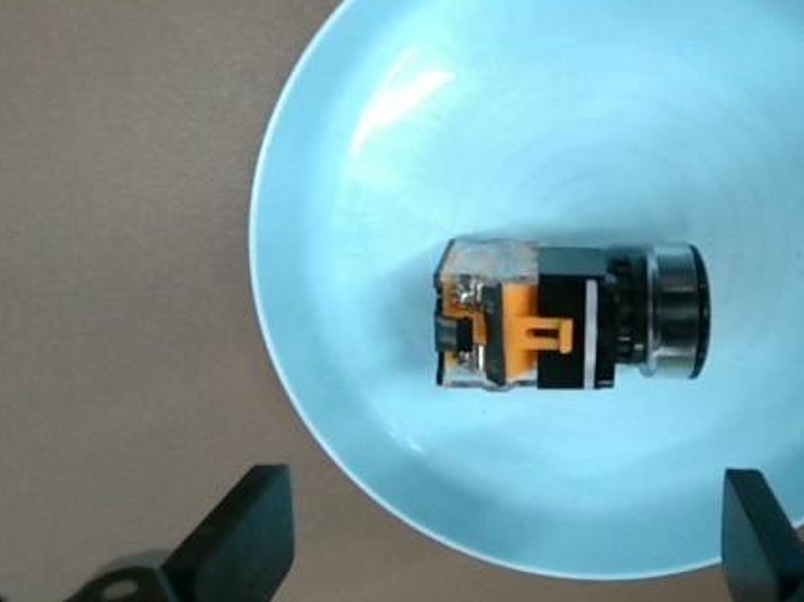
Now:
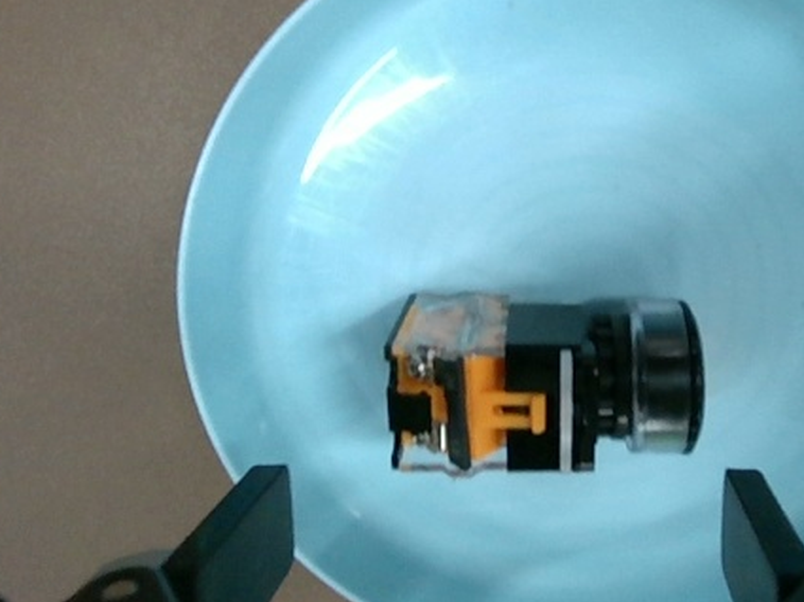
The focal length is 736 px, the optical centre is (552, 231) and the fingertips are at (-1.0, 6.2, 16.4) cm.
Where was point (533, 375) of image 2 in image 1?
[562, 302]
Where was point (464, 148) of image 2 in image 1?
[500, 110]
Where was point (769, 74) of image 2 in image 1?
[771, 50]
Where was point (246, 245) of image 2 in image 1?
[305, 195]
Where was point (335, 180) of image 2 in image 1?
[385, 138]
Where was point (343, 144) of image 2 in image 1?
[392, 107]
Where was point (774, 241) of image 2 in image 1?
[774, 197]
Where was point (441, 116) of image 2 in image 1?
[481, 81]
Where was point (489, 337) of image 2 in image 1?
[523, 270]
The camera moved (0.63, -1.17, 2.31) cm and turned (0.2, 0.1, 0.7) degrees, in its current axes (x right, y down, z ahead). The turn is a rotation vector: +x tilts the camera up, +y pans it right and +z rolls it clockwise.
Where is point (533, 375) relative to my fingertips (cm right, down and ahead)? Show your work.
In image 1: (562, 302)
Lens distortion: small
Without the rotation = (562, 302) rotated by (-0.2, -0.1, -0.7) degrees = (562, 304)
Shift in y = 304 - 375 = -71 px
Pixels from centre = 304 - 231 = 73 px
Depth = (focal length * move down - pixels from centre * move ahead) / shift = (736 * (-1.17) - 73 * 2.31) / (-71) = (-861.12 - 168.63) / (-71) = -1029.75 / (-71) = 14.5 cm
Right of the camera = (x - centre x) * depth / focal length = (533 - 552) * 14.5 / 736 = -0.4 cm
Down from the camera = (y - centre y) * depth / focal length = (375 - 231) * 14.5 / 736 = 2.8 cm
Offset = (right, down, depth) - fingertips = (-0.4, 2.8, 14.5) - (-1.0, 6.2, 16.4) = (0.6, -3.4, -1.9) cm
Would closing now pinch that exact spot? no
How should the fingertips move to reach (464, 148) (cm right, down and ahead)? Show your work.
In image 1: (500, 110)
Lens distortion: small
Without the rotation = (500, 110) rotated by (-0.2, -0.1, -0.7) degrees = (497, 113)
Shift in y = 113 - 148 = -35 px
Pixels from centre = 113 - 231 = -118 px
Depth = (focal length * move down - pixels from centre * move ahead) / shift = (736 * (-1.17) - (-118) * 2.31) / (-35) = (-861.12 - (-272.58)) / (-35) = -588.54 / (-35) = 16.8 cm
Right of the camera = (x - centre x) * depth / focal length = (464 - 552) * 16.8 / 736 = -2.0 cm
Down from the camera = (y - centre y) * depth / focal length = (148 - 231) * 16.8 / 736 = -1.9 cm
Offset = (right, down, depth) - fingertips = (-2.0, -1.9, 16.8) - (-1.0, 6.2, 16.4) = (-1.0, -8.1, 0.4) cm
Would closing now pinch that exact spot? no
